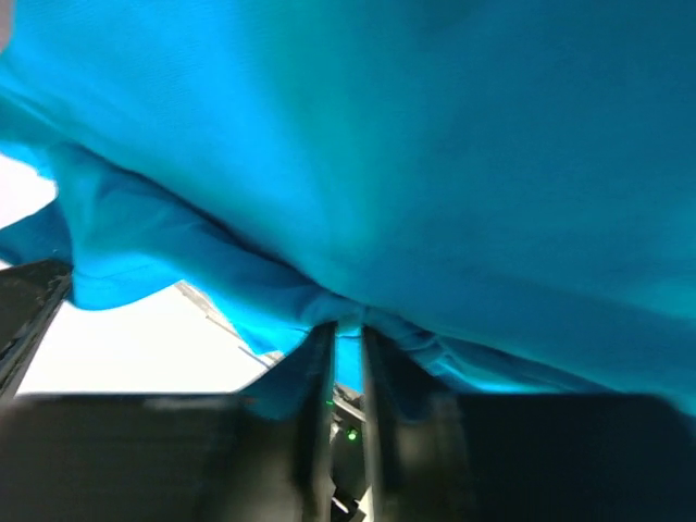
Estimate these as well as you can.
So which is further, the surface at (144, 345) or the surface at (387, 330)? surface at (144, 345)
So which is further, the surface at (126, 296) or the surface at (412, 53)? surface at (126, 296)
So which is further, the surface at (49, 197) or the surface at (373, 76)? surface at (49, 197)
Is the surface at (220, 111) nearer than 4 cm to the camera or not? Answer yes or no. No
For the log: distance between the surface at (126, 296) and the surface at (49, 197), in centimetres? Leave out the unit. 37.7
How far is it from the surface at (144, 345) over to the surface at (387, 330), in centimetres? Leave out the unit. 56.5
